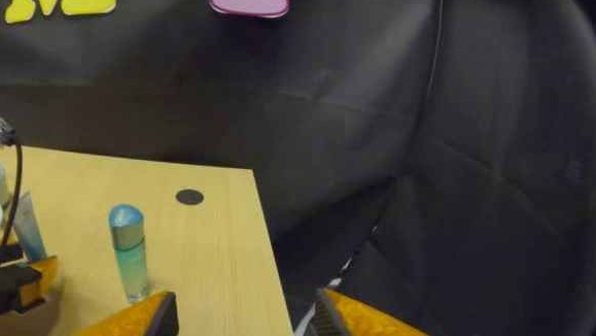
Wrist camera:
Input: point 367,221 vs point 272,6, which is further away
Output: point 367,221
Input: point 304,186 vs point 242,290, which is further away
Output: point 304,186
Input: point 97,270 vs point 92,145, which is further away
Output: point 92,145
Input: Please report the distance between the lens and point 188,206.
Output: 630 mm
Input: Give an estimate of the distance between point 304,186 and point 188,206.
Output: 333 mm
